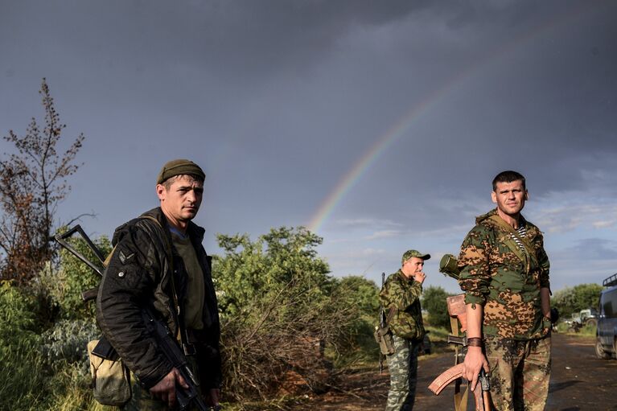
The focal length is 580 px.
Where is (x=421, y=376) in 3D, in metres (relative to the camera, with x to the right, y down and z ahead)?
(2.68, 4.08, 13.72)

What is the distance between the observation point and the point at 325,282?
14531 mm

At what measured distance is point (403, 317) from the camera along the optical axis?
674 cm

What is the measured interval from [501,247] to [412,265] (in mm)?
2997

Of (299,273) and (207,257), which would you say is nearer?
(207,257)

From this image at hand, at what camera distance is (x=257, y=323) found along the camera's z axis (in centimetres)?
870

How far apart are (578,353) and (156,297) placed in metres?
20.6

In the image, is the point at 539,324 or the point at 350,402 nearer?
the point at 539,324

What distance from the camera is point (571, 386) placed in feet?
36.7

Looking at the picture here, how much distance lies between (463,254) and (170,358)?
92.4 inches

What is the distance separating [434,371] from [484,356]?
11.4 m

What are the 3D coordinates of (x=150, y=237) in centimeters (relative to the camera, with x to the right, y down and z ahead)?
(-83, 17, 302)

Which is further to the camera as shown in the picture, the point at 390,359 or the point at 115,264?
the point at 390,359

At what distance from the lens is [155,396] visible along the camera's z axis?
2896 mm

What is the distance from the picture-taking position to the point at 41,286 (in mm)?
9781

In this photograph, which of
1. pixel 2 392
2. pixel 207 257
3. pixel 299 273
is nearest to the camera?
pixel 207 257

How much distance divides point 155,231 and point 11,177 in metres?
12.0

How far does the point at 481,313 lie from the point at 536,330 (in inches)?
16.8

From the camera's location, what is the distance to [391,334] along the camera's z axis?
22.4ft

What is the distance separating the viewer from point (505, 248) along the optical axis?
4230 mm

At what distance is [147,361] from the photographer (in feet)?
9.11

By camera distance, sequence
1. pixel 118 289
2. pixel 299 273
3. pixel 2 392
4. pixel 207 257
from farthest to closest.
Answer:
pixel 299 273 → pixel 2 392 → pixel 207 257 → pixel 118 289

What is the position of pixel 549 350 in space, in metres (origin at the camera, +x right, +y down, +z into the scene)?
(1.78, 1.07, 4.26)
